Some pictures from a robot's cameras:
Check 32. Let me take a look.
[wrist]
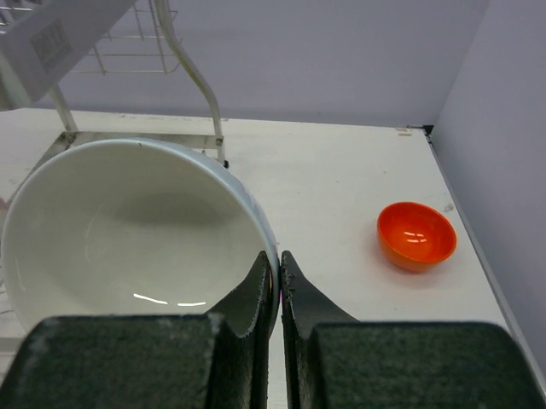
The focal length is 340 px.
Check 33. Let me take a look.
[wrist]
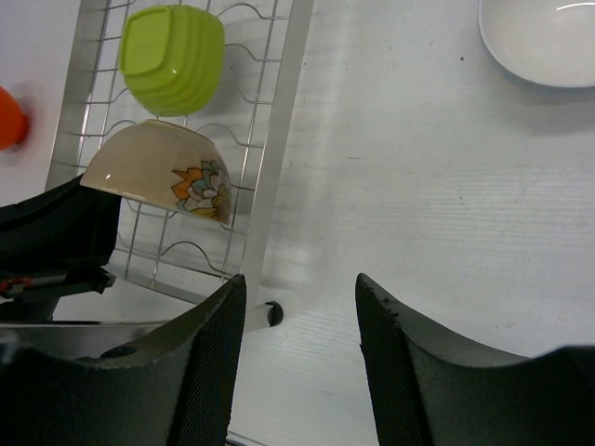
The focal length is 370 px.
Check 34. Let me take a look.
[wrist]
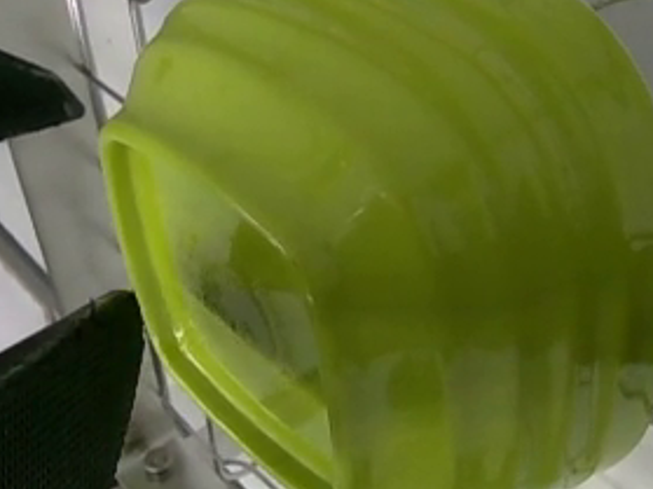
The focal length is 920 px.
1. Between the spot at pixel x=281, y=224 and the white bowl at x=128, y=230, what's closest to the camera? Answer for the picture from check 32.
The white bowl at x=128, y=230
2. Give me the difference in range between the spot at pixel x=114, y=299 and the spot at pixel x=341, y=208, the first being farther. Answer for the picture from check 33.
~121 millimeters
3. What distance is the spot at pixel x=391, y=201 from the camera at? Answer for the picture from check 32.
~600 millimeters
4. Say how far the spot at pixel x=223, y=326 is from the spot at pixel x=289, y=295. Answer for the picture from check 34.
~29 millimeters
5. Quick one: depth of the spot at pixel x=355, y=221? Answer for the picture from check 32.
~562 millimeters
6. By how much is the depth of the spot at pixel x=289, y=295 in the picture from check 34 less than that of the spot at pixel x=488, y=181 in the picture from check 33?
150 millimeters
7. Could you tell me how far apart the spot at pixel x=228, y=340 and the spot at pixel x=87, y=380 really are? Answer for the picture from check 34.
~29 millimeters
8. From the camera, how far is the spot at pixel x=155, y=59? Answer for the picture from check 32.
~676 millimeters
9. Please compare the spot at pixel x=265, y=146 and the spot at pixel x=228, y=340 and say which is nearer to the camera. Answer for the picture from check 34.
The spot at pixel x=265, y=146
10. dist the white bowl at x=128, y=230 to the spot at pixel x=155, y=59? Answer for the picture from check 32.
~625 millimeters
